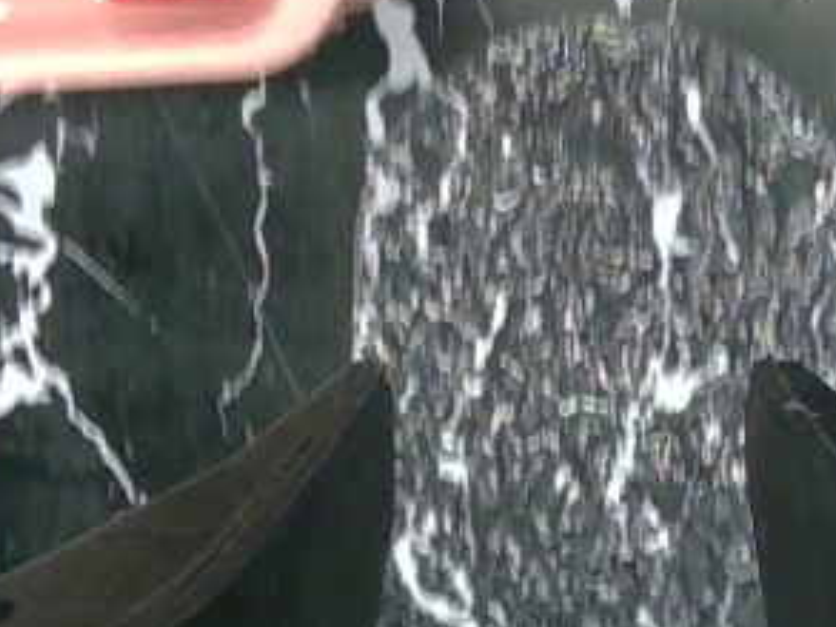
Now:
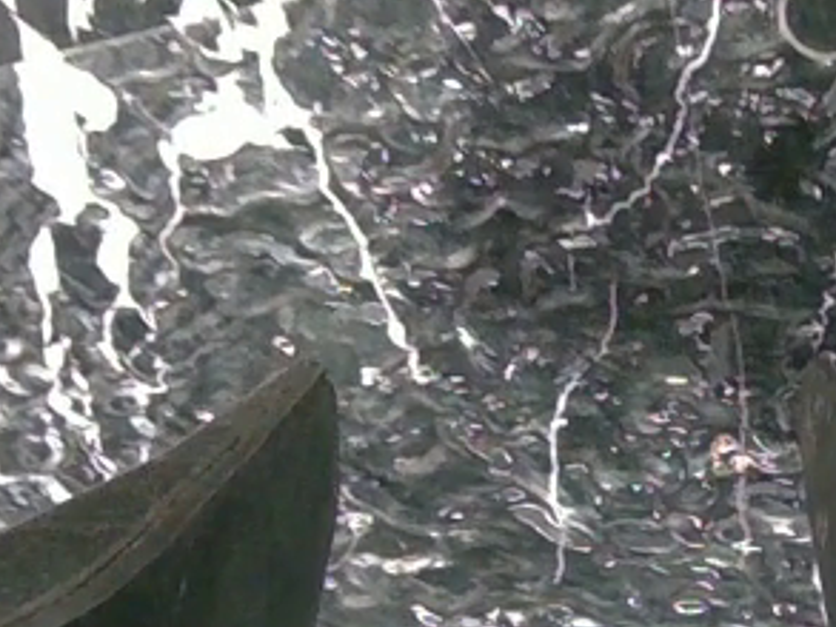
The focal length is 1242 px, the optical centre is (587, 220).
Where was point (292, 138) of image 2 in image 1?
[51, 392]
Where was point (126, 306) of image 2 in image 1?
out of view
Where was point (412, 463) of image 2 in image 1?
hidden
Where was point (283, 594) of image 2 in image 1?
on the gripper
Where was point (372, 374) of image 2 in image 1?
hidden
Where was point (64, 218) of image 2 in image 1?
out of view
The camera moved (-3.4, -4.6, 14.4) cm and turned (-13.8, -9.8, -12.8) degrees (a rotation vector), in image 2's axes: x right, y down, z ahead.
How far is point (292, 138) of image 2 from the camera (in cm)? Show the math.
Match in image 1: (51, 392)
Lens distortion: small
Corrected for the turn = (51, 392) rotated by (13.8, 9.8, 12.8) degrees = (294, -2)
Parallax in y = -2 - 138 = -140 px
Pixels from centre = -2 - 220 = -222 px
Depth = (focal length * move down - pixels from centre * move ahead) / parallax = (1242 * (-4.6) - (-222) * 14.4) / (-140) = (-5713.2 - (-3196.8)) / (-140) = -2516.4 / (-140) = 18.0 cm
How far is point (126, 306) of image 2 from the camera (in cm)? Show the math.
Match in image 1: out of view, so can't triangulate
Depth ~ 20.2 cm
